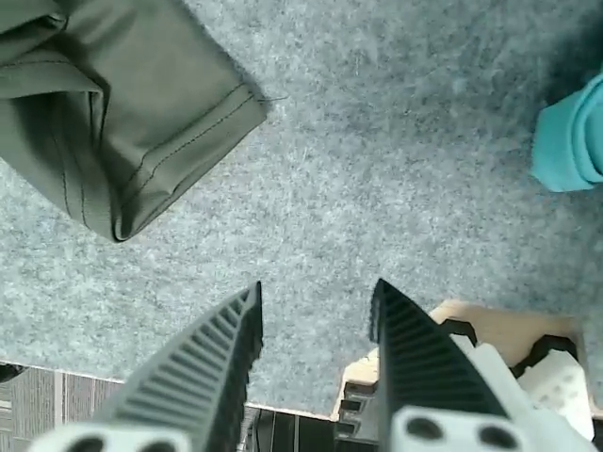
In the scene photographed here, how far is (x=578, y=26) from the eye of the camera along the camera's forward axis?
0.570ft

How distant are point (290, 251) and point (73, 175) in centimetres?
10.2

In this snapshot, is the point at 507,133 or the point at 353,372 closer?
the point at 507,133

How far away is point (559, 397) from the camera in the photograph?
0.728ft

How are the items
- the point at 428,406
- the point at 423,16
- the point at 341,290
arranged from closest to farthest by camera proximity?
the point at 428,406
the point at 423,16
the point at 341,290

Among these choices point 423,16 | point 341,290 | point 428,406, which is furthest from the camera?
point 341,290

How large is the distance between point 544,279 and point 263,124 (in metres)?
0.154

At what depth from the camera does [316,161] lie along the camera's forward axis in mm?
196

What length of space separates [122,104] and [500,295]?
0.198 m

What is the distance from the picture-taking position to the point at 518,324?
23.0cm

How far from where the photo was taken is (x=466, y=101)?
0.605ft

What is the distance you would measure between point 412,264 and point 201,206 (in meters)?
0.108

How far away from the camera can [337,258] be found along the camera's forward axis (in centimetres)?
21.4

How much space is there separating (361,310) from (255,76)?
126 millimetres

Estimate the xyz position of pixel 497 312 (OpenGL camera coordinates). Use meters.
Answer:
(0.105, -0.045, -0.227)

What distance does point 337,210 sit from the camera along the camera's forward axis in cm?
20.4

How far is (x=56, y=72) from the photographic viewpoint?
16.7 cm

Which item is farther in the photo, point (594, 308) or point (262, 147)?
point (594, 308)

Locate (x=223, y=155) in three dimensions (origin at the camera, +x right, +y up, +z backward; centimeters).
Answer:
(-3.4, 3.2, -19.0)

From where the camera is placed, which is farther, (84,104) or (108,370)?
(108,370)

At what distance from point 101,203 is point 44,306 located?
8.9 centimetres

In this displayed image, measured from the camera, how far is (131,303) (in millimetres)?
226

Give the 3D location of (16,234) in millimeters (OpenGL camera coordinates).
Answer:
(-142, -4, -213)
